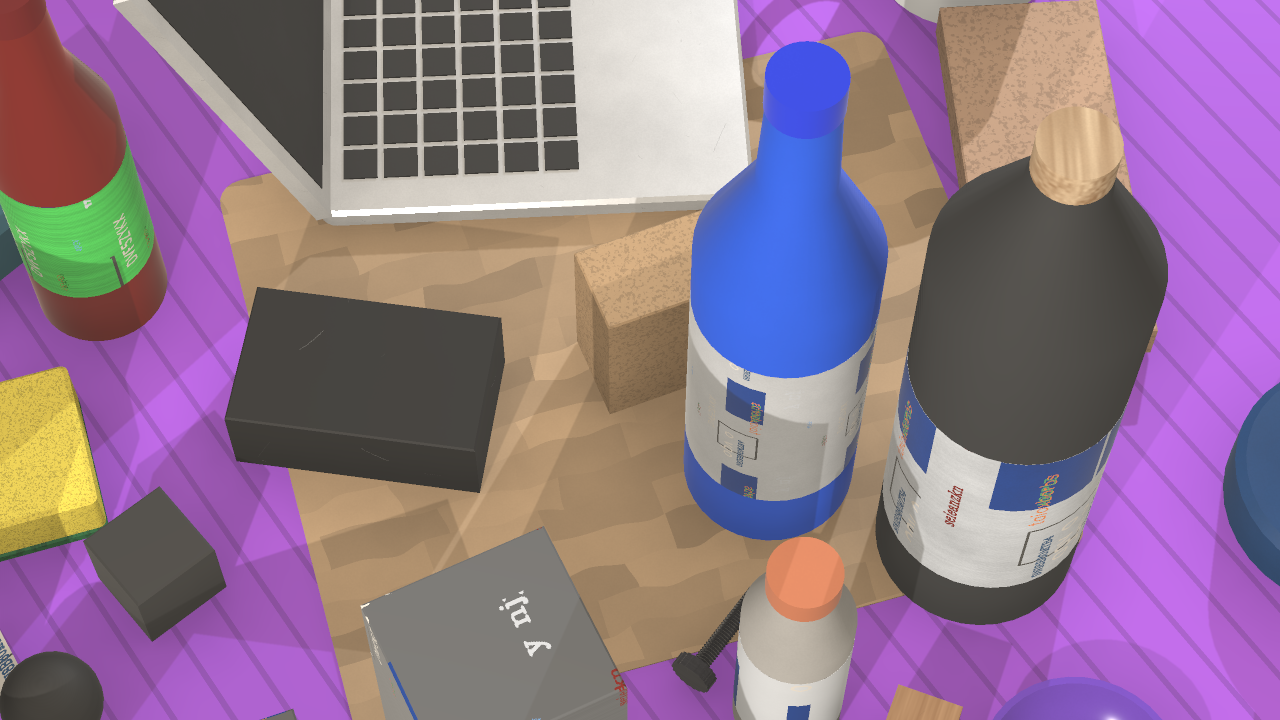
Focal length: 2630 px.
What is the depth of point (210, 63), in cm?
114.1
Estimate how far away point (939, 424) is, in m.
1.01
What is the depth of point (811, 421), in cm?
106.9
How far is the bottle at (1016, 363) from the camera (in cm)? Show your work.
Real span ≈ 8.5 cm
Edge pixels: (910, 337), (1130, 392)
Span in the image = √((1130 − 910)² + (392 − 337)²) = 227 px
Distance = focal length × real span ÷ span in the image = 2630 × 8.5 ÷ 227 = 98.5 cm
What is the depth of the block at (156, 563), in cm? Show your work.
Real span ≈ 5.3 cm
Edge pixels: (120, 514), (191, 611)
Span in the image = √((191 − 120)² + (611 − 514)²) = 120 px
Distance = focal length × real span ÷ span in the image = 2630 × 5.3 ÷ 120 = 116.2 cm
